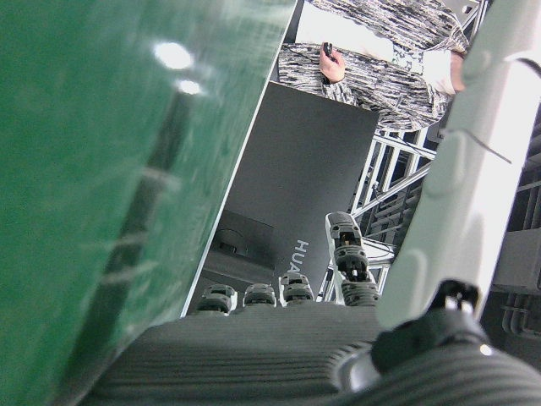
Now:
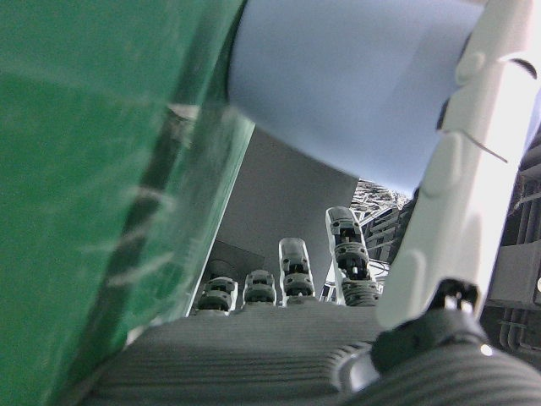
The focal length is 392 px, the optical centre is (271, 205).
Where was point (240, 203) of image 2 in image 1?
[249, 172]
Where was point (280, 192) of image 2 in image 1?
[288, 162]
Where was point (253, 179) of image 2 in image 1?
[262, 149]
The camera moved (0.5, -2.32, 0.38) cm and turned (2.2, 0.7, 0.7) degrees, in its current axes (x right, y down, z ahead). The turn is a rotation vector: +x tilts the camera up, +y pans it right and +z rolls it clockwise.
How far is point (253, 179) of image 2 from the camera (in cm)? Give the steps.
Same point in image 1: (262, 149)
Lens distortion: small
With the camera's turn undone = (262, 149) rotated by (-2.2, -0.7, -0.7) degrees = (257, 164)
Shift in y = 164 − 179 = -15 px
Pixels from centre = 164 − 205 = -41 px
Depth = (focal length × move down − pixels from centre × move ahead) / shift = (392 × (-2.32) − (-41) × 0.38) / (-15) = (-909.44 − (-15.58)) / (-15) = -893.86 / (-15) = 59.6 cm
